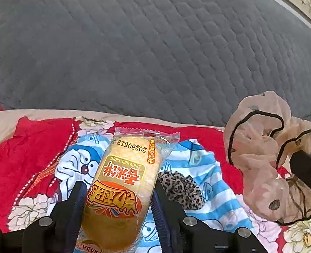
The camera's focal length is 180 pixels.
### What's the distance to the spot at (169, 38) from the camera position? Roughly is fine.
The depth is 54cm.

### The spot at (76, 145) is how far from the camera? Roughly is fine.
About 36cm from the camera.

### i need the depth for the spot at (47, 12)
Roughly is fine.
Approximately 43cm.

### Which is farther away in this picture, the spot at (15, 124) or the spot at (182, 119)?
the spot at (182, 119)

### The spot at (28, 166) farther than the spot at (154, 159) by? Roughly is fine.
The spot at (28, 166) is 20cm farther back.

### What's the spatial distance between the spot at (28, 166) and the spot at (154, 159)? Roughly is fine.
That's roughly 34cm.

